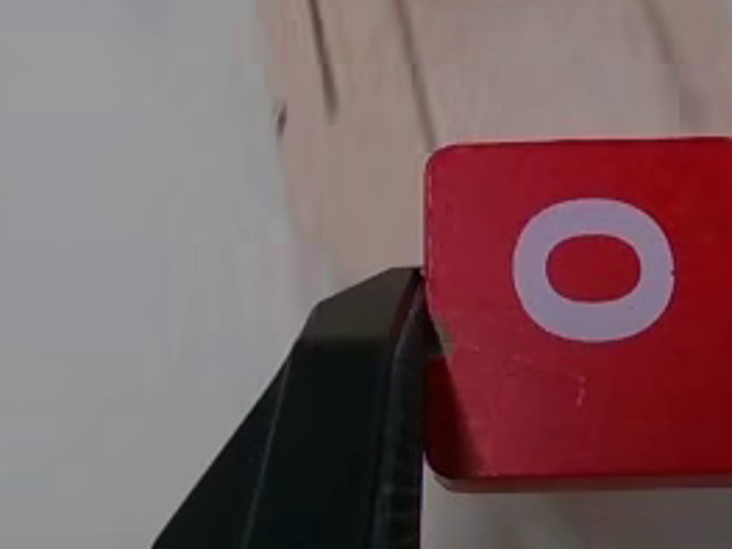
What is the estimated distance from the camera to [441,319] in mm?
98

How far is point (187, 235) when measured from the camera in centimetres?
14.7

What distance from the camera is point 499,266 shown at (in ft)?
0.32

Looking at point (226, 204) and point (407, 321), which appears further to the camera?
point (226, 204)

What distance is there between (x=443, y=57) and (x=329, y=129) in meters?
0.02

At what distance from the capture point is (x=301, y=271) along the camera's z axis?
14.4 cm

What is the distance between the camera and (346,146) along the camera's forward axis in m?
0.15

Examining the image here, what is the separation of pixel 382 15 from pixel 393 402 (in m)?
0.09

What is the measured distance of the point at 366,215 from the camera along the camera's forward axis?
0.14m

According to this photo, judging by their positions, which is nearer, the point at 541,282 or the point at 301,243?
the point at 541,282

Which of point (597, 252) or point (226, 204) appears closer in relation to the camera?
point (597, 252)

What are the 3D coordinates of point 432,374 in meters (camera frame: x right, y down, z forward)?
(0.006, 0.009, 0.096)

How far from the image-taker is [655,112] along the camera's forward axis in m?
0.14

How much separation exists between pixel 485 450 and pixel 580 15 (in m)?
0.08

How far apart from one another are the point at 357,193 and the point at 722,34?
0.184 ft

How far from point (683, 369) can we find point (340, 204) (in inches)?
2.45

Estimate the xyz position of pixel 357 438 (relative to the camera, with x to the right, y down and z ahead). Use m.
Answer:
(0.000, 0.010, 0.072)

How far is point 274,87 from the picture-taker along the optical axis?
153 mm

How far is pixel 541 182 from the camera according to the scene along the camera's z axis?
0.10m

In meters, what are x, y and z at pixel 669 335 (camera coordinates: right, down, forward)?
(0.026, 0.005, 0.093)
